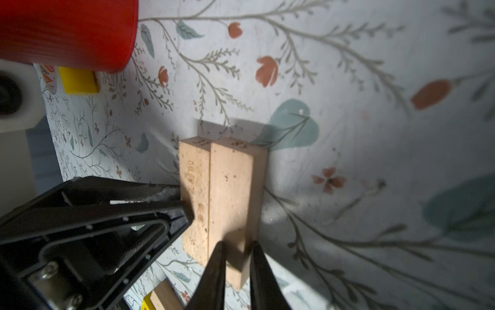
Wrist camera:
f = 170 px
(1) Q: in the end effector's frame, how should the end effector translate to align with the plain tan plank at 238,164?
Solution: You'd go 0 centimeters right and 5 centimeters up.
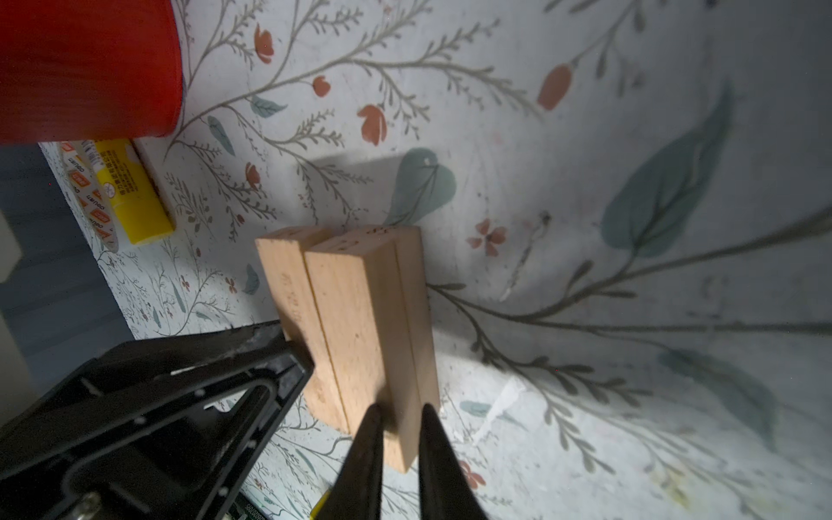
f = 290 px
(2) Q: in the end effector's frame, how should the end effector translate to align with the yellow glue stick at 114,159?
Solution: You'd go 19 centimeters left and 5 centimeters up.
